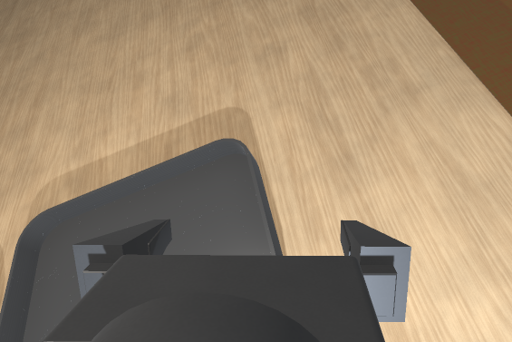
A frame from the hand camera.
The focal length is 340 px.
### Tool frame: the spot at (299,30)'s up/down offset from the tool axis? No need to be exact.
up: 0.13 m

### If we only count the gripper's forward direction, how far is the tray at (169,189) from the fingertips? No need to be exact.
0.24 m

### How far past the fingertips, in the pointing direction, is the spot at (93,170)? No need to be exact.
0.30 m

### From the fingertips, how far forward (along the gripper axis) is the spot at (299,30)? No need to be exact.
0.40 m

